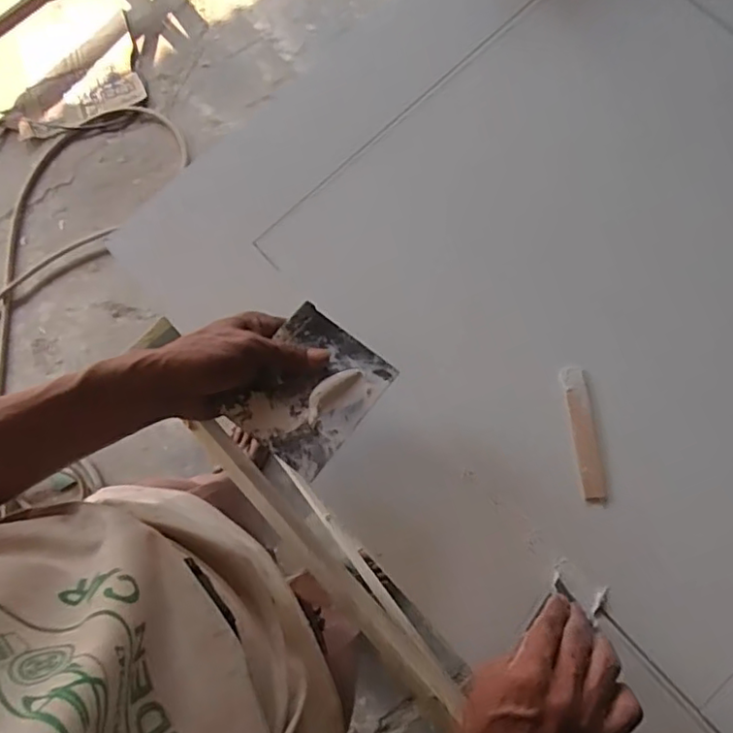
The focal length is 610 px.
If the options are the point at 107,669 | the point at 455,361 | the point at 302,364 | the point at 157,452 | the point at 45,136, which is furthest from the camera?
the point at 45,136

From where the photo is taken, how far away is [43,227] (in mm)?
1545

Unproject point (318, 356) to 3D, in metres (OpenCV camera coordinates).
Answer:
(-0.039, -0.008, 0.492)

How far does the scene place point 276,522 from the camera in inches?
24.59

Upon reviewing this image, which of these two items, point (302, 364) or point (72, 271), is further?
point (72, 271)

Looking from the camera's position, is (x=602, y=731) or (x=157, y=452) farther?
(x=157, y=452)

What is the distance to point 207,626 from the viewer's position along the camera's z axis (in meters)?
0.385

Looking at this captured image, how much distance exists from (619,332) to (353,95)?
384mm

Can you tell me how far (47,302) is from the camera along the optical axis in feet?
4.853

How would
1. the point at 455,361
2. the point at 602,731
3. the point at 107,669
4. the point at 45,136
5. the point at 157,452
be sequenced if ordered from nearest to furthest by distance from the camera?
the point at 107,669 < the point at 602,731 < the point at 455,361 < the point at 157,452 < the point at 45,136

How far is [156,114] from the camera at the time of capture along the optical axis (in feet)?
5.290

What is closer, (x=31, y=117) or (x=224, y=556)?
(x=224, y=556)

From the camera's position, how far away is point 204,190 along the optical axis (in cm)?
63.4

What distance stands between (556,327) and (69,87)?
4.945 ft

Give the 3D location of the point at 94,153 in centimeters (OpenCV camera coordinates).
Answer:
(-70.0, -54.8, 157.0)

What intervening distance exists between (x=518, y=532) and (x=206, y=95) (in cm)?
148.3

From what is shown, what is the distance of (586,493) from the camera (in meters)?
0.518

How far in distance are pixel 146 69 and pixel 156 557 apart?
159.3 centimetres

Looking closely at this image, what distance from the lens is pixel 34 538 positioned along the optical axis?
0.397 m

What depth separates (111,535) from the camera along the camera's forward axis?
40.1 cm

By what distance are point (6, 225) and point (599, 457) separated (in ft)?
5.250

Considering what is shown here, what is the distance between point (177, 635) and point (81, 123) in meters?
1.639

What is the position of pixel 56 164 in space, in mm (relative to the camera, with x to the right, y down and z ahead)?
(-798, -520, 1571)
